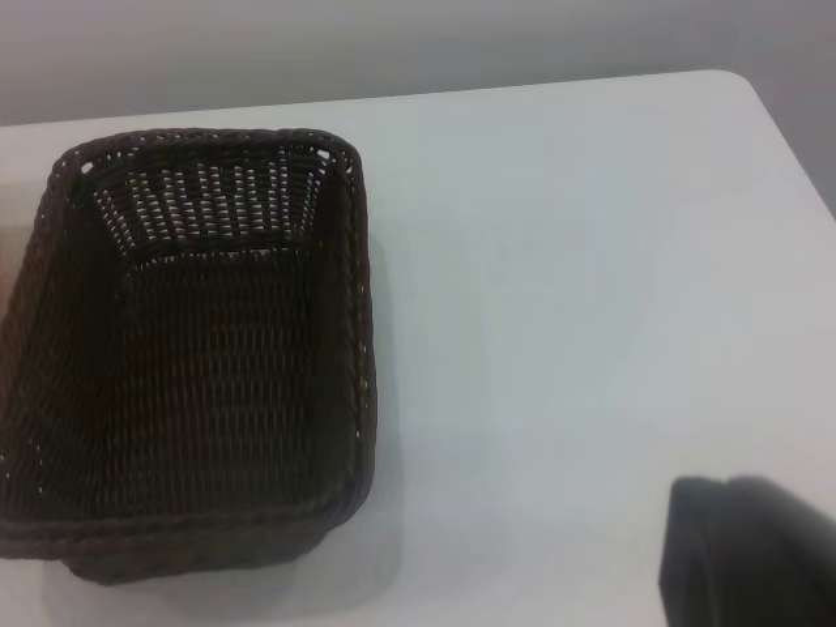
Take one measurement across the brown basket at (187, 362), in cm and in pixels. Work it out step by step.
True size ≈ 29.0 cm
Opposite edges: (188, 129), (188, 570)
Size in the image = 570 - 129 = 441 px
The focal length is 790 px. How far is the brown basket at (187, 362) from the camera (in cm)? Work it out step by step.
Distance from the camera = focal length × true size / size in the image = 790 × 29.0 / 441 = 52.0 cm
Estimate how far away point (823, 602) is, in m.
0.09
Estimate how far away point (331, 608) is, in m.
0.44
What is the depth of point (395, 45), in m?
0.78
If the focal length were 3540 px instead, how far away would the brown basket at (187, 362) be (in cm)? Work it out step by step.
Distance from the camera = focal length × true size / size in the image = 3540 × 29.0 / 441 = 232.8 cm
